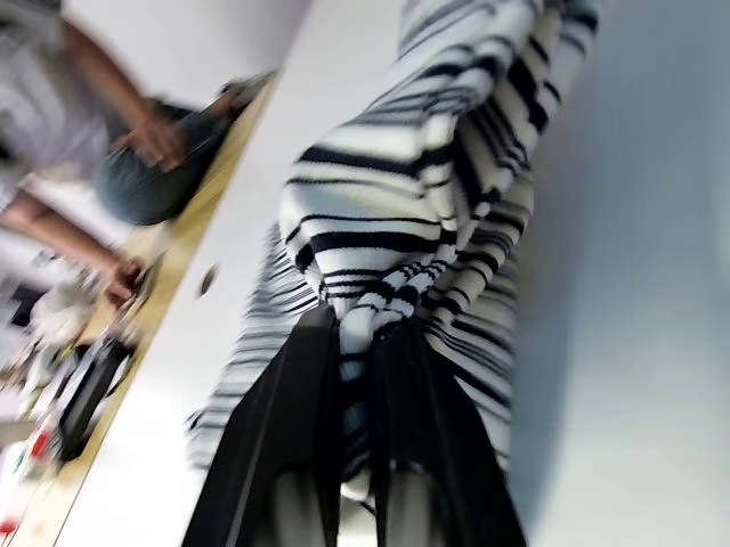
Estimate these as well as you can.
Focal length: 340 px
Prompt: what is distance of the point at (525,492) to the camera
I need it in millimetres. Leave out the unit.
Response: 114

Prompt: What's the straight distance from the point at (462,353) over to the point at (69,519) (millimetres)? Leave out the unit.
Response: 545

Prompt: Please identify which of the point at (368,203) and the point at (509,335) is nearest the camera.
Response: point at (368,203)

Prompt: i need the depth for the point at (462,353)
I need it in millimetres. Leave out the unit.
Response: 124

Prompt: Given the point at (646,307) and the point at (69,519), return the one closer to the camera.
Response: point at (646,307)

